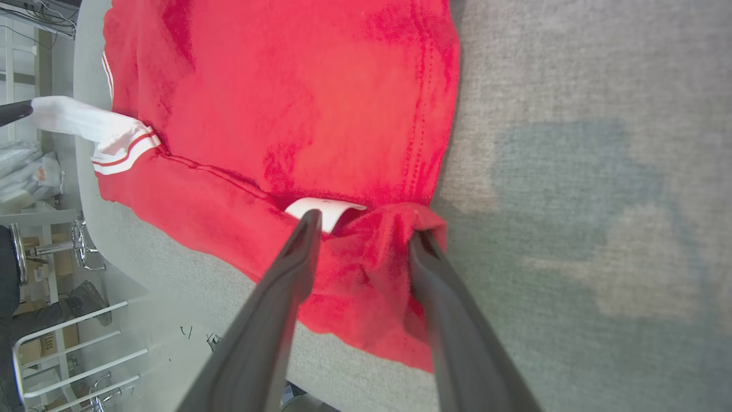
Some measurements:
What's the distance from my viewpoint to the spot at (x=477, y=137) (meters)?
0.111 m
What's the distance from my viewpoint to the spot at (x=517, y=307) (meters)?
0.113 m
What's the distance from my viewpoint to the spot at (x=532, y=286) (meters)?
0.109 m
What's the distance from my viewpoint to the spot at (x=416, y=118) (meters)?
0.122 m
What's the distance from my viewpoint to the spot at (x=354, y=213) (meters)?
0.140 m
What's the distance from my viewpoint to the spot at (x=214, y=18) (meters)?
0.177 m
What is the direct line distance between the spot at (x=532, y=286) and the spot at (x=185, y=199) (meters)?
0.228 m
